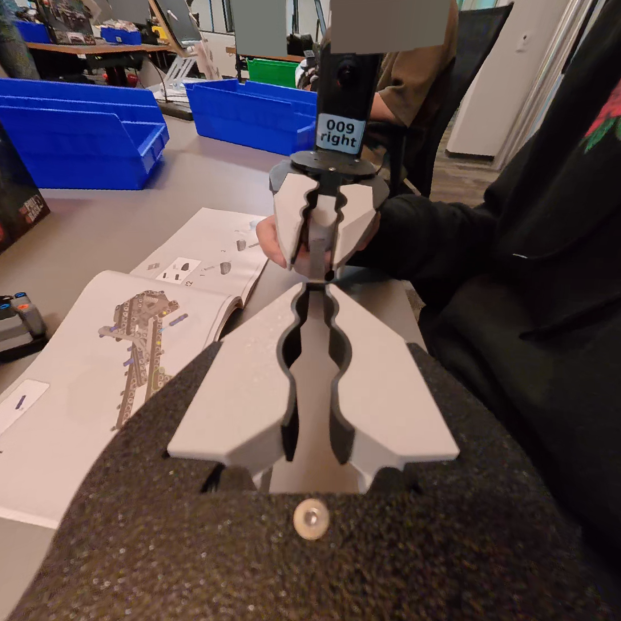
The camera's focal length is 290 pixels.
What's the range from the camera to the table at (116, 214)? Answer: 40.3 cm.
From the camera's point of view, is pixel (174, 80) more than 180 cm away? True or false? Answer: False.
How distant is the table at (116, 214) from pixel (524, 387)? Answer: 49.1 cm.
Could you estimate how far pixel (524, 387) is from the camera? Answer: 19.2 cm.
